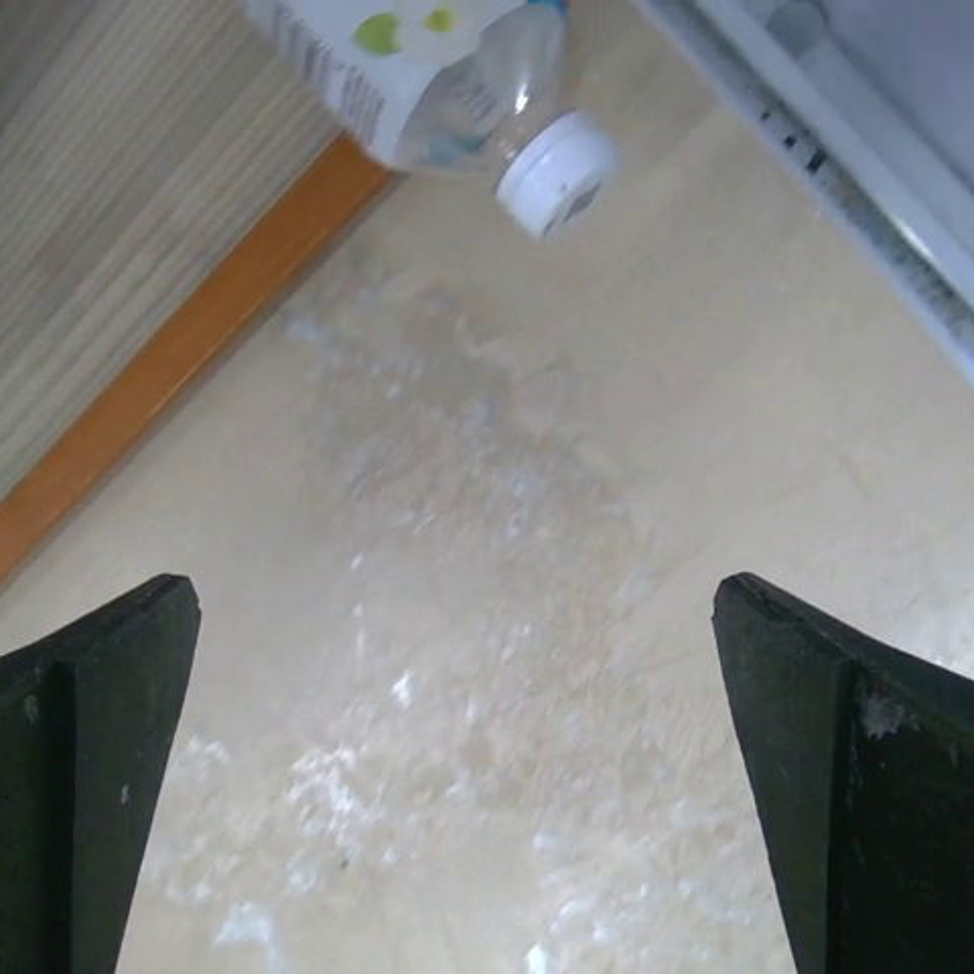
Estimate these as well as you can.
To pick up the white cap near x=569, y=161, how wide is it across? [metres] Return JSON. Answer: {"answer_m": 0.030}
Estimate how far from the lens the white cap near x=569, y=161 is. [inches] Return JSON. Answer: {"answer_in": 8.6}
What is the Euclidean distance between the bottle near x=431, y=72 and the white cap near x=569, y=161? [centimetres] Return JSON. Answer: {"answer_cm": 4.0}
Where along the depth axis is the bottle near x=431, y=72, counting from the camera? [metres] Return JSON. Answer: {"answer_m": 0.208}
